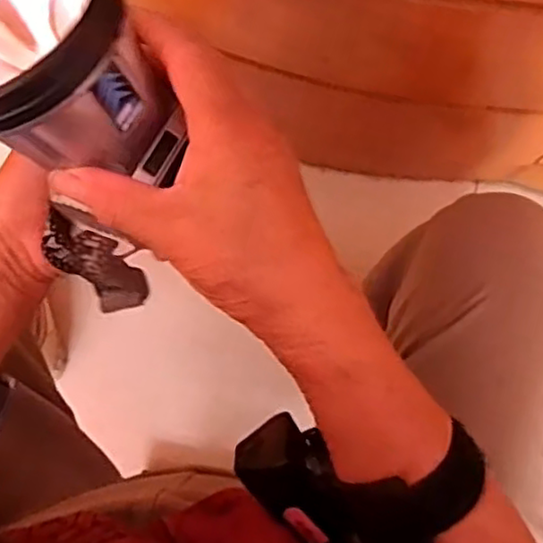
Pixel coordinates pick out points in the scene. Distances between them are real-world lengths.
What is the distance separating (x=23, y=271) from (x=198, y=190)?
0.130 meters

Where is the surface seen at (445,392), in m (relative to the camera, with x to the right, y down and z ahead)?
(0.101, 0.067, 0.414)

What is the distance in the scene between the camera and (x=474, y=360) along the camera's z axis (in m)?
0.411

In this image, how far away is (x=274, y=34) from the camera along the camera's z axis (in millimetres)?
541

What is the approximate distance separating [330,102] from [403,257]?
402mm

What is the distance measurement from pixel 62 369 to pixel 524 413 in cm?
54.8

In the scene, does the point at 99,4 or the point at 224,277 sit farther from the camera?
the point at 224,277

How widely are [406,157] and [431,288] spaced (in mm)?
432

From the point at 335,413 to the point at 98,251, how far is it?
12.5 centimetres

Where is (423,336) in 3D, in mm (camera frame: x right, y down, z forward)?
(94, 38, 435)

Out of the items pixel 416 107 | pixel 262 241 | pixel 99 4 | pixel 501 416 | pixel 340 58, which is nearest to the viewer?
pixel 99 4

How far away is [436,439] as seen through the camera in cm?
28.6

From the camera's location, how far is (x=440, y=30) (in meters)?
0.490

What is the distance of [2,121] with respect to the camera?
22.6 cm

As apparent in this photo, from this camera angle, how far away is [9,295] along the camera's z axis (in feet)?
1.090

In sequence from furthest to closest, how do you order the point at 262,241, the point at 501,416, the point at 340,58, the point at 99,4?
the point at 340,58 → the point at 501,416 → the point at 262,241 → the point at 99,4

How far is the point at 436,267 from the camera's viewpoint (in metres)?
0.448

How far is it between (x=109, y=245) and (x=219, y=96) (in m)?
0.094

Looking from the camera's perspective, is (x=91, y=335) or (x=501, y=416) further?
(x=91, y=335)

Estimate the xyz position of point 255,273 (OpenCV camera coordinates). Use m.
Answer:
(-0.006, -0.001, 0.252)

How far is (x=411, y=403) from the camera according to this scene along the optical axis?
0.289m

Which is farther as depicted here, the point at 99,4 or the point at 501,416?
the point at 501,416

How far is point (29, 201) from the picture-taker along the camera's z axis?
323mm
